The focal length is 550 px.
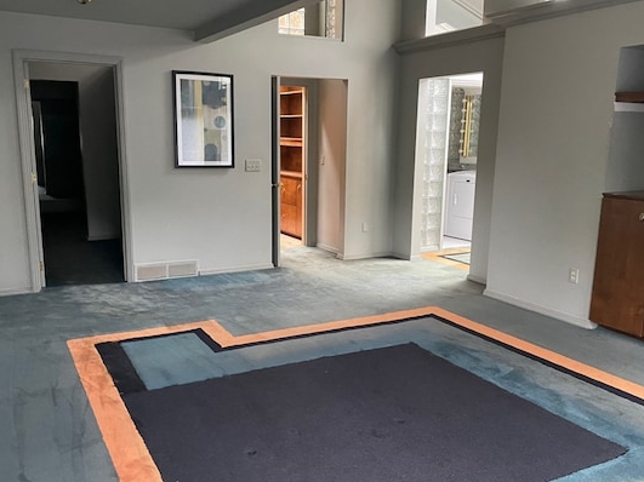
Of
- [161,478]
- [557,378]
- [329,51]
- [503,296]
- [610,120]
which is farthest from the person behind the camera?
[329,51]

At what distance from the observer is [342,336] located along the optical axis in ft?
12.8

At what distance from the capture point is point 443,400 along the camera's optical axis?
297cm

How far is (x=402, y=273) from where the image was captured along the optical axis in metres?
5.83

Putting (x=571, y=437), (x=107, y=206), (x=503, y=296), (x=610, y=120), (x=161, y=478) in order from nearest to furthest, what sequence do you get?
(x=161, y=478) → (x=571, y=437) → (x=610, y=120) → (x=503, y=296) → (x=107, y=206)

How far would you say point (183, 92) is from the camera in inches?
205

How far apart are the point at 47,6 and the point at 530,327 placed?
174 inches

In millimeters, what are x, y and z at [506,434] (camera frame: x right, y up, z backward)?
(868, -913, -2654)

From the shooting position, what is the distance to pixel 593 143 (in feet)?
13.4

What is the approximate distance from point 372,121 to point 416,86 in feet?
1.97

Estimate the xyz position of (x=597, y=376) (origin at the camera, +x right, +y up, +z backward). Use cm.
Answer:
(162, -80, -334)

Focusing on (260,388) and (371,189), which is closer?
(260,388)

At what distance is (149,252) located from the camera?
208 inches

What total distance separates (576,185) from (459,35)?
6.78 ft

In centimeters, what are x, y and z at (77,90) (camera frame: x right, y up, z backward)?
(-357, 220, -791)

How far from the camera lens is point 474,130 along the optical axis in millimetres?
8458

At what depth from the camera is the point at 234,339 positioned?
3779 mm

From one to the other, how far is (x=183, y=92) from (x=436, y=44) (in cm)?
260

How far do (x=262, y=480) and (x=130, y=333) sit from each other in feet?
6.52

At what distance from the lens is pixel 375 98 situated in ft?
20.6

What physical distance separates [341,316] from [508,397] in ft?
5.20

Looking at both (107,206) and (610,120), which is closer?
(610,120)

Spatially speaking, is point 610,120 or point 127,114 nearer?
point 610,120
